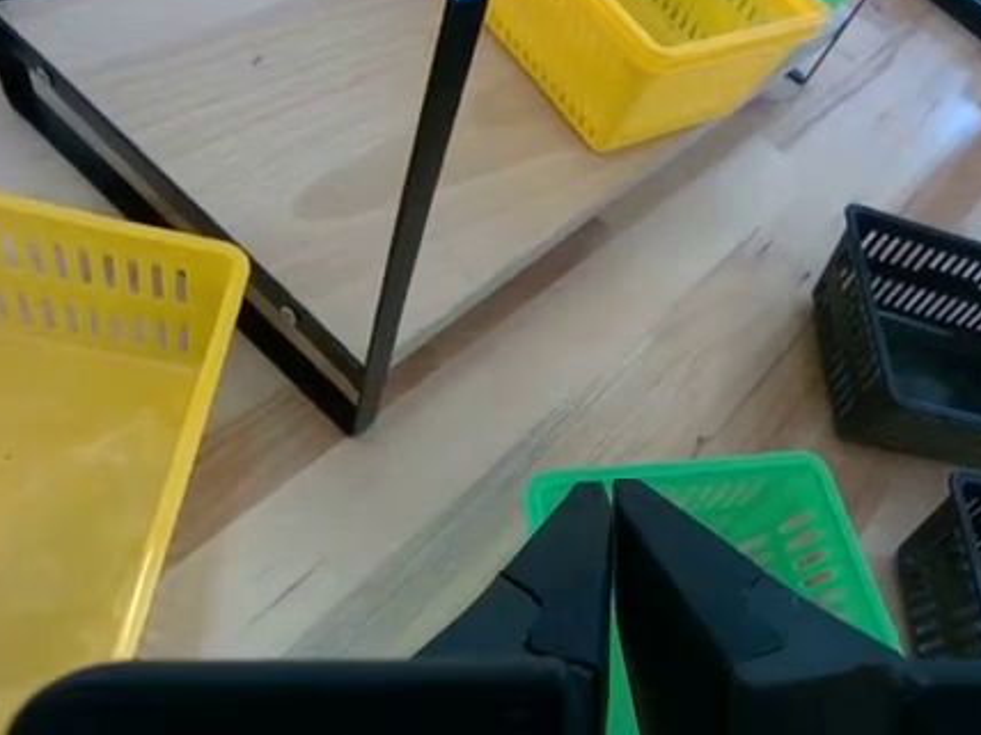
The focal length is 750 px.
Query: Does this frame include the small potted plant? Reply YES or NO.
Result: NO
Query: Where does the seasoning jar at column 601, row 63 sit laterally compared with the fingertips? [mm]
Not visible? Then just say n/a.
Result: n/a
